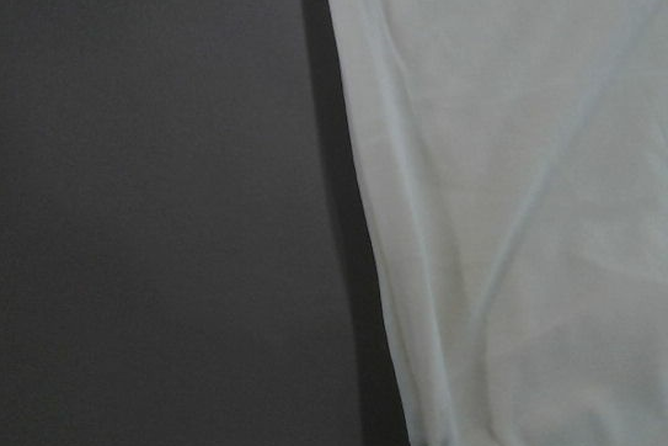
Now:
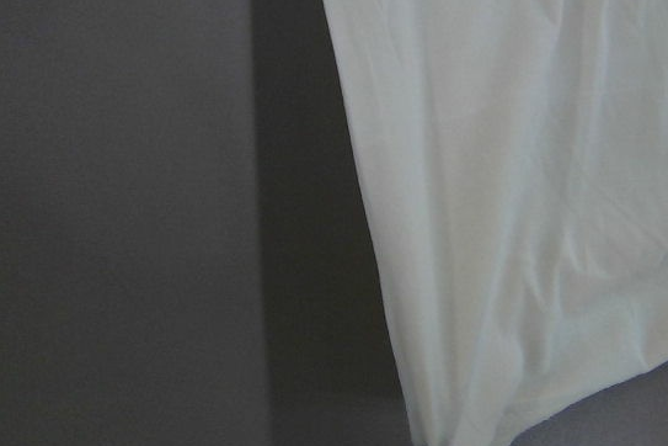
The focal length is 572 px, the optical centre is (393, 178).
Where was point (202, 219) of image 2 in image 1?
[246, 246]
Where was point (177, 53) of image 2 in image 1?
[208, 28]
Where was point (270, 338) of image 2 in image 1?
[336, 398]
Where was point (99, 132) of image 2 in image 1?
[108, 135]
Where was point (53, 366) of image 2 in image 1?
[60, 443]
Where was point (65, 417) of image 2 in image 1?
out of view
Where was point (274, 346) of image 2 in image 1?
[343, 408]
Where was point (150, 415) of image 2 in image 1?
out of view
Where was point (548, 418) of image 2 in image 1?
out of view
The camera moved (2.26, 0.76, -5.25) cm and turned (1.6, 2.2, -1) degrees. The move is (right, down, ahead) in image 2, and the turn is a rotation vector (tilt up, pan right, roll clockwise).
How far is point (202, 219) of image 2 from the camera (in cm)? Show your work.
Same point in image 1: (246, 246)
Lens distortion: small
Corrected for the turn = (246, 246) rotated by (-1.6, -2.2, 1) degrees = (220, 260)
Shift in y = 260 − 219 = 41 px
Pixels from centre = 260 − 178 = 82 px
Depth = (focal length × move down − pixels from centre × move ahead) / shift = (572 × 0.76 − 82 × (-5.25)) / 41 = (434.72 − (-430.5)) / 41 = 865.22 / 41 = 21.1 cm
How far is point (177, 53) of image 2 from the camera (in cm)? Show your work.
Same point in image 1: (208, 28)
Lens distortion: small
Corrected for the turn = (208, 28) rotated by (-1.6, -2.2, 1) degrees = (187, 40)
Shift in y = 40 − 53 = -13 px
Pixels from centre = 40 − 178 = -138 px
Depth = (focal length × move down − pixels from centre × move ahead) / shift = (572 × 0.76 − (-138) × (-5.25)) / (-13) = (434.72 − 724.5) / (-13) = -289.78 / (-13) = 22.3 cm
